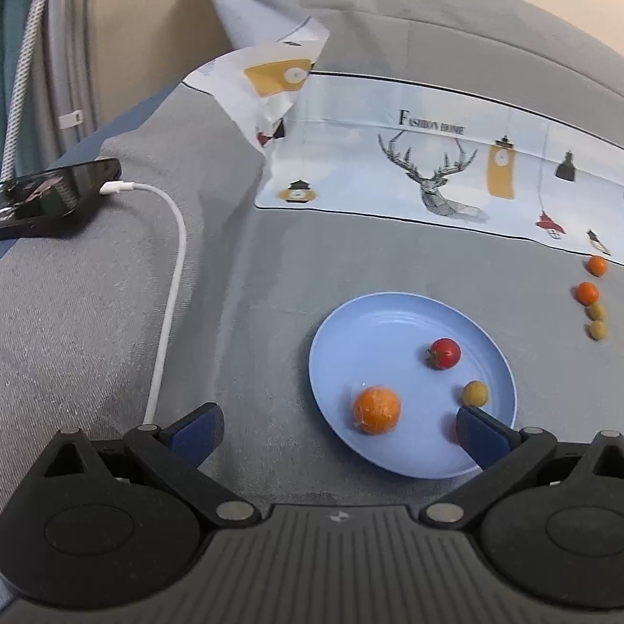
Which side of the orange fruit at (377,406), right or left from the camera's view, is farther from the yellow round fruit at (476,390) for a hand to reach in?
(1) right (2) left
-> 2
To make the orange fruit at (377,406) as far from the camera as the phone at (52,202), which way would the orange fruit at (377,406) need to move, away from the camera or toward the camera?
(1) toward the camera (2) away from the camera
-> 1
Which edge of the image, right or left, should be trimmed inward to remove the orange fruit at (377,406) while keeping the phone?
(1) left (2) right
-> 2
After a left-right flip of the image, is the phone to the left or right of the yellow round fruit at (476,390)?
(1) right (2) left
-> 1
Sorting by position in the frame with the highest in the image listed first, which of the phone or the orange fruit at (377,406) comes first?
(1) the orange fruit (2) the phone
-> 2
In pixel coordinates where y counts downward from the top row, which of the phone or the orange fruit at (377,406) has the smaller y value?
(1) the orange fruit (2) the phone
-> 2
